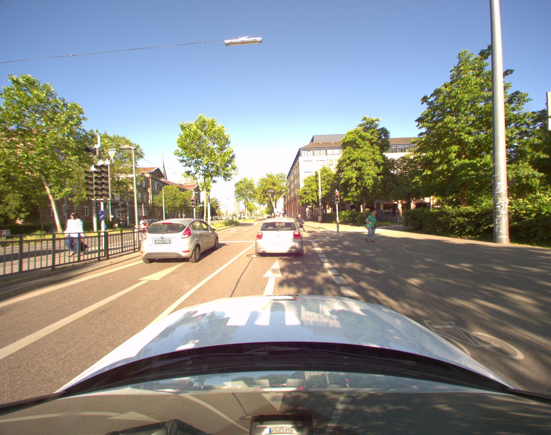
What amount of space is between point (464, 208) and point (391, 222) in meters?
10.4

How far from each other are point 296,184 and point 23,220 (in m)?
57.8

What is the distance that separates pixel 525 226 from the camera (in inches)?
325

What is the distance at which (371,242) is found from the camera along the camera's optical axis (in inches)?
413

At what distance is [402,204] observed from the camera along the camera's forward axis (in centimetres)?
5134

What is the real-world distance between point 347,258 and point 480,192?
10681mm

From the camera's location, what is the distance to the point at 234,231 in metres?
20.3

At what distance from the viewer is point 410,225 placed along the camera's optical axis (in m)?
14.2

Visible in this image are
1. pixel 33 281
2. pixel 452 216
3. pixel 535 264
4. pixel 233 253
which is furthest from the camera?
pixel 452 216

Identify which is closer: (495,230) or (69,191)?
(495,230)

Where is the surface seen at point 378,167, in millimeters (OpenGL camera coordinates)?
(11026, 5324, -22941)

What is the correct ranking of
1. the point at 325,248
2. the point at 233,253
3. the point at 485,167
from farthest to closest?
the point at 485,167, the point at 325,248, the point at 233,253

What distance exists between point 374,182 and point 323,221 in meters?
15.4

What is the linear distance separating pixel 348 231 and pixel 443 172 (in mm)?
7350

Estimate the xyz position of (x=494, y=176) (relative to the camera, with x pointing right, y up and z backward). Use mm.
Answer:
(8778, 1602, -8429)

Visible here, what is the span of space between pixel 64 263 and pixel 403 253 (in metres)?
11.1

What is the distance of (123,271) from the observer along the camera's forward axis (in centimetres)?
567

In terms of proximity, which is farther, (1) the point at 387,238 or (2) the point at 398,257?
(1) the point at 387,238

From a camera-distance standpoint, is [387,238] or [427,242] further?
[387,238]

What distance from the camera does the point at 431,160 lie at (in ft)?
40.9

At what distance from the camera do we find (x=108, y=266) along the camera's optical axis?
20.6 feet

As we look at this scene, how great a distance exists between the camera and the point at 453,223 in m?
10.9

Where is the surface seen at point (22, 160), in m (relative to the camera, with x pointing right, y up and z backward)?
(-19.14, 4.10, -15.39)
